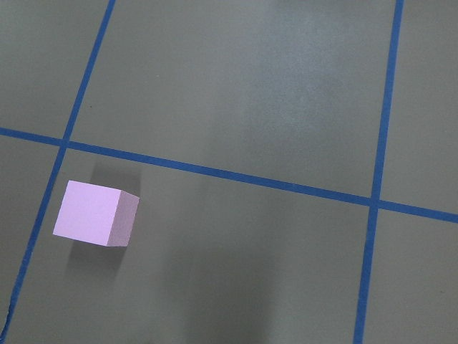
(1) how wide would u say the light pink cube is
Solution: Roughly 0.083 m.
